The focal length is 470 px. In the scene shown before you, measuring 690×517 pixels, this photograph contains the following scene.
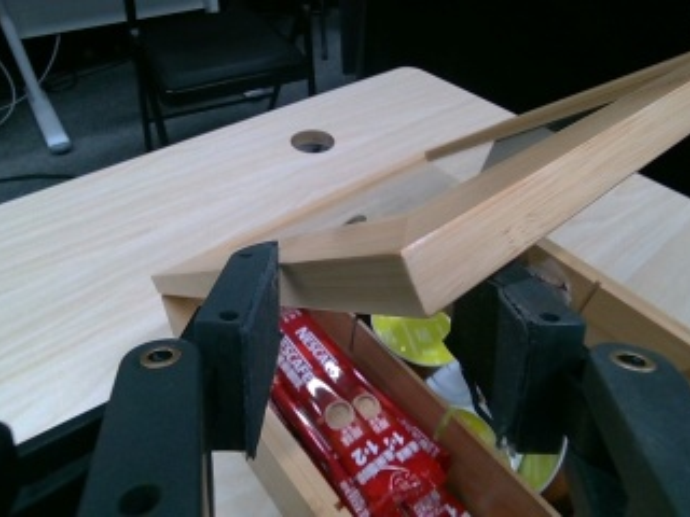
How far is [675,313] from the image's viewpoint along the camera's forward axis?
37.9 cm

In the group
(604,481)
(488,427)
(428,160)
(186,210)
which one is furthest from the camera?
(186,210)

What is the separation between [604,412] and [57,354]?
0.348 metres

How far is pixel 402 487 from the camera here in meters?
0.220

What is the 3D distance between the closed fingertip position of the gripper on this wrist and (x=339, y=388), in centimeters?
15.2

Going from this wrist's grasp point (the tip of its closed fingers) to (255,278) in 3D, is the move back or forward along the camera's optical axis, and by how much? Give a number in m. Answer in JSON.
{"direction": "back", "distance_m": 0.028}

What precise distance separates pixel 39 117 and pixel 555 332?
2015 millimetres

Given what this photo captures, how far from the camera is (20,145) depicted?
5.182 ft

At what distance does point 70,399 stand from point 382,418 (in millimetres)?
203

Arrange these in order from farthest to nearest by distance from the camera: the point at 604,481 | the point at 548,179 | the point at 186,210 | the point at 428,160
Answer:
the point at 186,210
the point at 428,160
the point at 548,179
the point at 604,481

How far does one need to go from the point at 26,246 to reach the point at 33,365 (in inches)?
5.00

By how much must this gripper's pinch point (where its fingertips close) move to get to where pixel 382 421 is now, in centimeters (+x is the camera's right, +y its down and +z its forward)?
(1.4, 7.7, 13.1)

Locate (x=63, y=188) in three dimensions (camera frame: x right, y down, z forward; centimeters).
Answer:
(-27.4, -6.8, 44.4)

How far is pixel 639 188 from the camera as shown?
0.498 meters

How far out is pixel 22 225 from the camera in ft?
1.323

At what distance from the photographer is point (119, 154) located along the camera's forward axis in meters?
1.587

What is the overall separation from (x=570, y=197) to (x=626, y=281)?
362mm

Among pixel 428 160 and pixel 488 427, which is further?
pixel 428 160

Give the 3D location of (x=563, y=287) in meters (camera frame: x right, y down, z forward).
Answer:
(0.138, 0.018, 0.299)

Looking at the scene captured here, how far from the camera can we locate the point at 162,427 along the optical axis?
5.5cm

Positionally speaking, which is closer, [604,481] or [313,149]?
[604,481]

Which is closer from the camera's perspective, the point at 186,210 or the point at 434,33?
the point at 186,210

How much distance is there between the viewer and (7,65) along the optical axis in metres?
1.731

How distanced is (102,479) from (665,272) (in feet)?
1.548

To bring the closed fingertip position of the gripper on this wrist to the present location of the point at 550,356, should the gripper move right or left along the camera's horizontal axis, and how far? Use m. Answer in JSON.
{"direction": "right", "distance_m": 0.025}

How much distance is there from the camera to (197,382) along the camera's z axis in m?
0.063

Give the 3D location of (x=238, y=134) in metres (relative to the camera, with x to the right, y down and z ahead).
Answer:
(-0.122, -0.141, 0.530)
